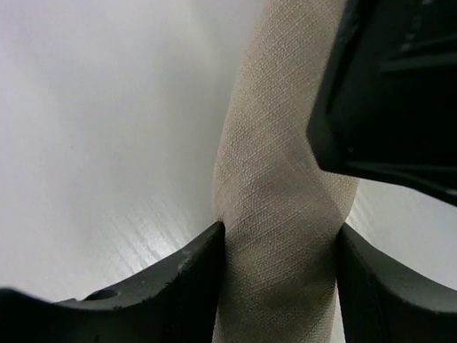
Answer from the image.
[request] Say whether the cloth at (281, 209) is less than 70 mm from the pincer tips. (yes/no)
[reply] Yes.
